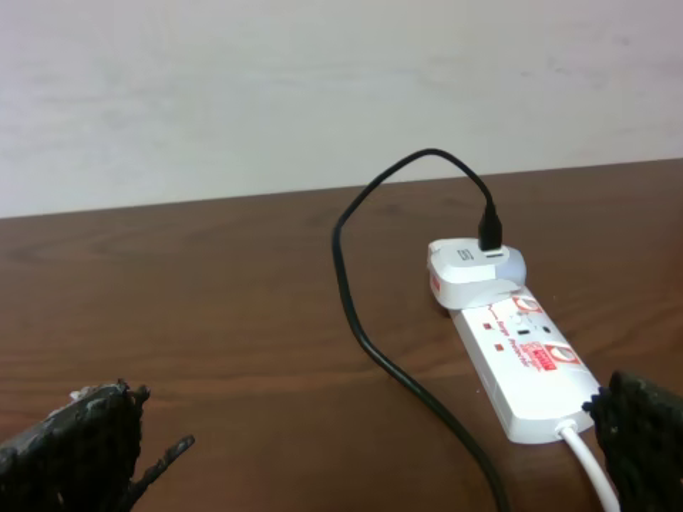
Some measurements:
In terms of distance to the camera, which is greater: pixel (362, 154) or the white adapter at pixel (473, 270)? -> Pixel (362, 154).
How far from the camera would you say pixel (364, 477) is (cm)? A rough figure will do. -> 27 cm.
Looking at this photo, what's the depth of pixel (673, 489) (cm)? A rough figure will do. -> 8 cm.
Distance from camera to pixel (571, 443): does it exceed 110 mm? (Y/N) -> Y.
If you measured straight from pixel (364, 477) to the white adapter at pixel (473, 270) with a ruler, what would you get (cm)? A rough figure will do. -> 16 cm.
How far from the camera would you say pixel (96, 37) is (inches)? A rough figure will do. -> 20 in.
